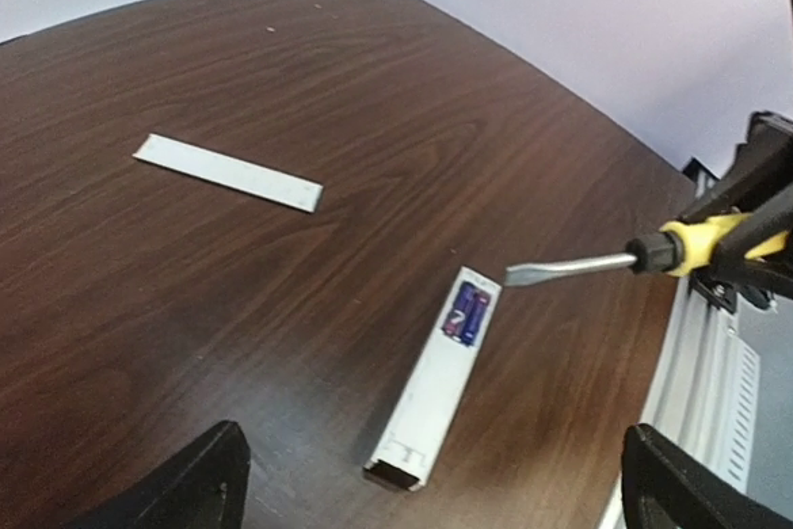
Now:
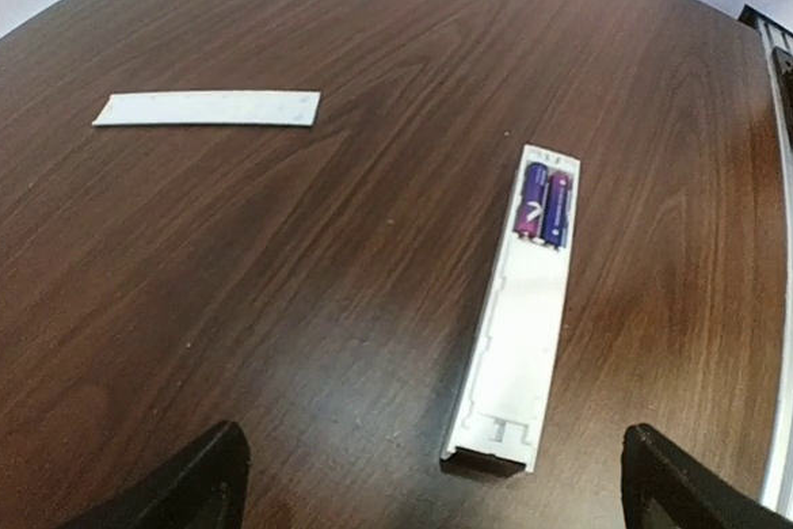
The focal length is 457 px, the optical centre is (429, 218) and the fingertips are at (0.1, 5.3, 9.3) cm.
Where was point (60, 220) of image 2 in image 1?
[100, 233]
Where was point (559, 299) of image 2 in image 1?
[462, 381]
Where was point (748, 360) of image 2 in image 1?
[597, 450]
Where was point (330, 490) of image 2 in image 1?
[286, 476]
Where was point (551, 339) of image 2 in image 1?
[451, 406]
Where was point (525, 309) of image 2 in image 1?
[437, 383]
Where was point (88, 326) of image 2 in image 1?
[119, 325]
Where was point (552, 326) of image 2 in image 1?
[454, 398]
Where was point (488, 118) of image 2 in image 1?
[442, 236]
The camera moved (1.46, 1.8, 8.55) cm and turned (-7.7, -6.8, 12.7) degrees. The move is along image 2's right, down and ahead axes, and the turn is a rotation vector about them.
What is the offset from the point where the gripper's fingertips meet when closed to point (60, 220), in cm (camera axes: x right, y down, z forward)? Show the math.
Same point in image 1: (100, 233)
Lens distortion: too large to triangulate
Depth by eye ≈ 19.2 cm
Right of the camera ≈ -20.0 cm
Down from the camera ≈ 0.1 cm
Offset = (right, down, depth) - fingertips = (-20.0, 0.1, 19.2) - (0.1, 5.3, 9.3) = (-20.1, -5.2, 9.9) cm
Is that point where the fingertips would close? no
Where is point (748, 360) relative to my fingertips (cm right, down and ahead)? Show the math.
Same point in image 1: (597, 450)
Lens distortion: too large to triangulate
Depth by eye ≈ 18.1 cm
Right of the camera ≈ 15.8 cm
Down from the camera ≈ 7.0 cm
Offset = (right, down, depth) - fingertips = (15.8, 7.0, 18.1) - (0.1, 5.3, 9.3) = (15.7, 1.7, 8.8) cm
Is that point where the fingertips would close? no
